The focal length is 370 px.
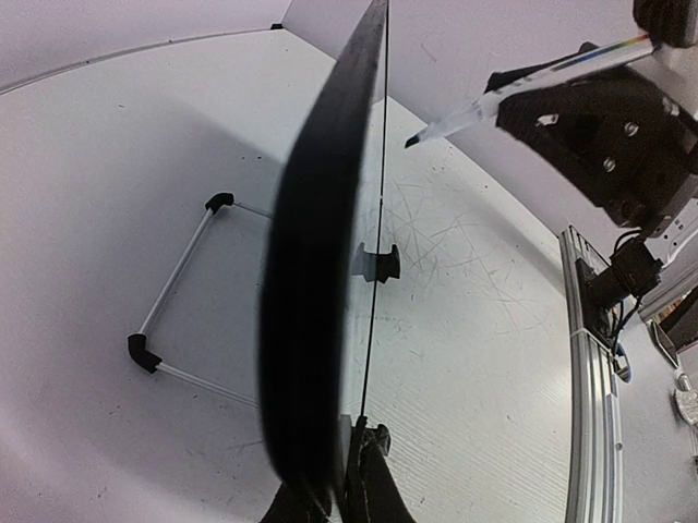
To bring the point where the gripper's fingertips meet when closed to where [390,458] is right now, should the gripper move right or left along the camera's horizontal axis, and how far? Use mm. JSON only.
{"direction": "right", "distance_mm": 35}

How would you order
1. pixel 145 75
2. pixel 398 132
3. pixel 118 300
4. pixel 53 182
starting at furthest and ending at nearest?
1. pixel 398 132
2. pixel 145 75
3. pixel 53 182
4. pixel 118 300

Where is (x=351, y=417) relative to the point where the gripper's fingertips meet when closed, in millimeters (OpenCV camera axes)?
(8, 60, 145)

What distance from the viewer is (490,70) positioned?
0.587 meters

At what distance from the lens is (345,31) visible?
2.157ft

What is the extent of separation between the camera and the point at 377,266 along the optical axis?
0.338 metres

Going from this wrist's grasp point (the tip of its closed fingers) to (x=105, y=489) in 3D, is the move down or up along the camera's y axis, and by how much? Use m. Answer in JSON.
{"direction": "down", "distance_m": 0.071}

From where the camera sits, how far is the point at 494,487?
0.247m

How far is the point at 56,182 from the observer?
233 millimetres

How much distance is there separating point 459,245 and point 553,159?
11.86 inches

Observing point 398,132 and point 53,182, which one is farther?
point 398,132

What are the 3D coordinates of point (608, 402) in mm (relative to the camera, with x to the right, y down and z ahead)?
(357, 197, 378)

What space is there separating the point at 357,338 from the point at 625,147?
8.84 inches

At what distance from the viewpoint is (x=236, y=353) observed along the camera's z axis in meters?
0.230

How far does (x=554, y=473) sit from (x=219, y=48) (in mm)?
696

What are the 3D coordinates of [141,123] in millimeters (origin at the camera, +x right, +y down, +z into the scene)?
(-197, -130, 318)

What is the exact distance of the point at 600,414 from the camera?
35.6cm

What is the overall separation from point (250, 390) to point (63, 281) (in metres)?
0.143

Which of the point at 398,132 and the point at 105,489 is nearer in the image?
the point at 105,489

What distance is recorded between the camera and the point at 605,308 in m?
0.513

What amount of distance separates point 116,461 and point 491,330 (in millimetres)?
356

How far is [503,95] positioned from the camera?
13.1 centimetres

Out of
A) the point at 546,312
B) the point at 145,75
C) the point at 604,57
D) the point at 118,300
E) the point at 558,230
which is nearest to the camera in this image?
the point at 604,57

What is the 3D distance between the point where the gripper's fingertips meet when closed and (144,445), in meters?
0.141

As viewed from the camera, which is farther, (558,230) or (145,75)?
(558,230)

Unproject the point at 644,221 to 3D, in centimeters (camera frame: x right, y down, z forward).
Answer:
(15.4, -1.7, 14.4)

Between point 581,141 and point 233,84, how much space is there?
1.385 ft
